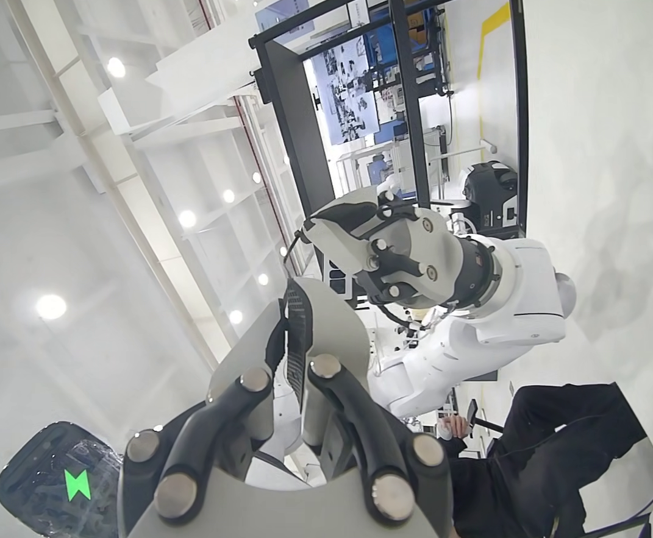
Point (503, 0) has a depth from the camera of 173cm.
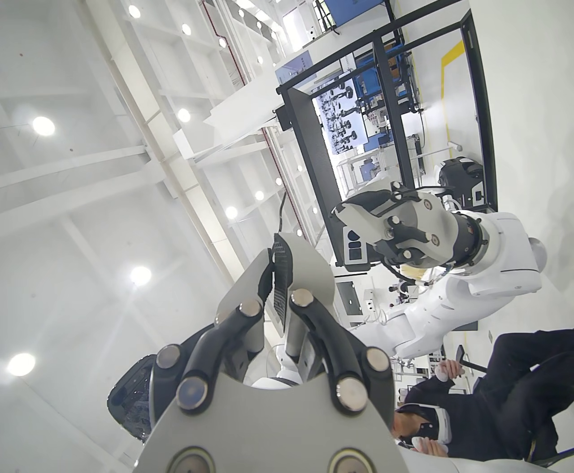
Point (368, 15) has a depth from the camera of 274cm.
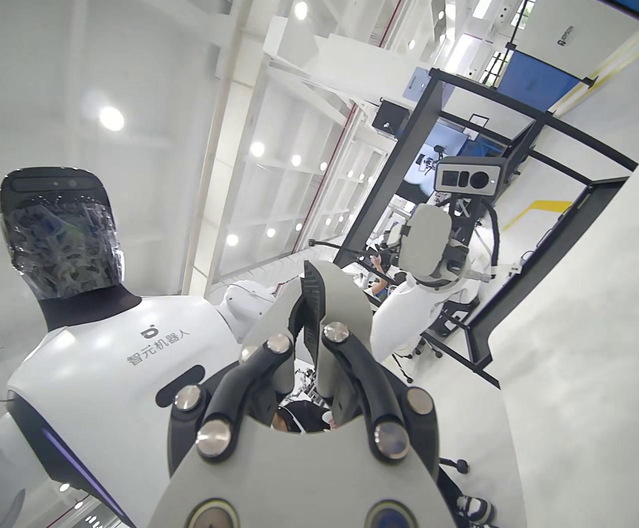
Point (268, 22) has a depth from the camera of 229cm.
